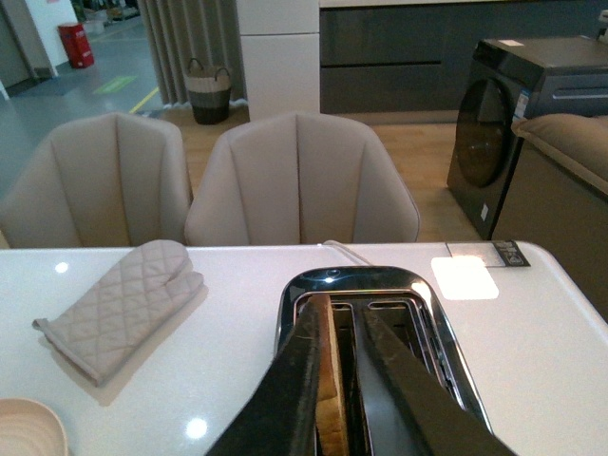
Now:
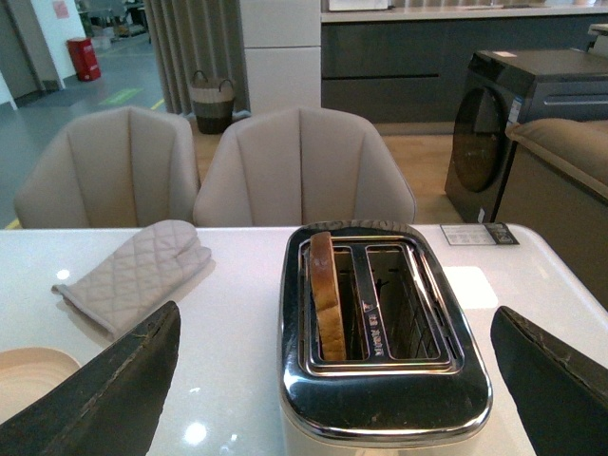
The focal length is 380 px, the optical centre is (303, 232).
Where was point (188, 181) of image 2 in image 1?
[179, 193]
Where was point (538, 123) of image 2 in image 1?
[546, 119]
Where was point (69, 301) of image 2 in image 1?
[51, 341]
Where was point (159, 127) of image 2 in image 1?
[147, 135]
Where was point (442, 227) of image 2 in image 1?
[447, 246]
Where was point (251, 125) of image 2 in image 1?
[245, 134]
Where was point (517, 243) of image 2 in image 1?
[528, 265]
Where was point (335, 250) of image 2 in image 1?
[335, 308]
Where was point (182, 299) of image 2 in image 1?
[172, 334]
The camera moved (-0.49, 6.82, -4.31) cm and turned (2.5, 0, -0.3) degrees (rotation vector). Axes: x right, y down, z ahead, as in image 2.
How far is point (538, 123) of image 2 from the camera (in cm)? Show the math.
In image 1: (546, 119)
Lens distortion: small
Without the rotation = (546, 119) rotated by (-2.5, 0, 0.3) degrees = (544, 138)
Parallax in y = 138 − 123 = 15 px
Pixels from centre = 138 − 232 = -94 px
Depth = (focal length × move down − pixels from centre × move ahead) / parallax = (380 × 6.82 − (-94) × (-4.31)) / 15 = (2591.6 − 405.14) / 15 = 2186.46 / 15 = 145.8 cm
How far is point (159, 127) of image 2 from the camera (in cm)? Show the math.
In image 1: (147, 135)
Lens distortion: small
Without the rotation = (147, 135) rotated by (-2.5, 0, 0.3) degrees = (149, 152)
Parallax in y = 152 − 127 = 25 px
Pixels from centre = 152 − 232 = -80 px
Depth = (focal length × move down − pixels from centre × move ahead) / parallax = (380 × 6.82 − (-80) × (-4.31)) / 25 = (2591.6 − 344.8) / 25 = 2246.8 / 25 = 89.9 cm
